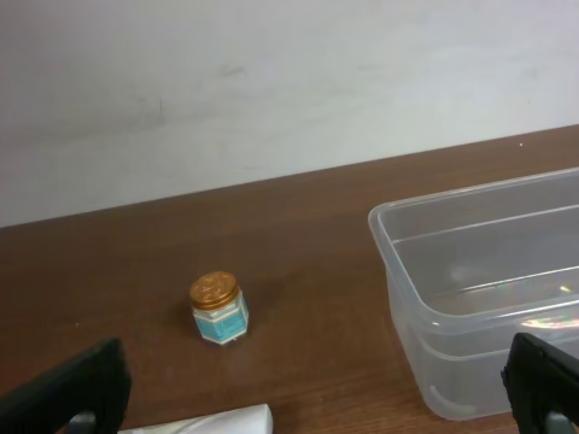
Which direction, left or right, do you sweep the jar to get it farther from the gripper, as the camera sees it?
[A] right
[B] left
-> [B] left
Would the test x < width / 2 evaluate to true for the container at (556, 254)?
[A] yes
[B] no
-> [B] no
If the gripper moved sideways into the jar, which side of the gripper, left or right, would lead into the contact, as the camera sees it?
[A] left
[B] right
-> [A] left
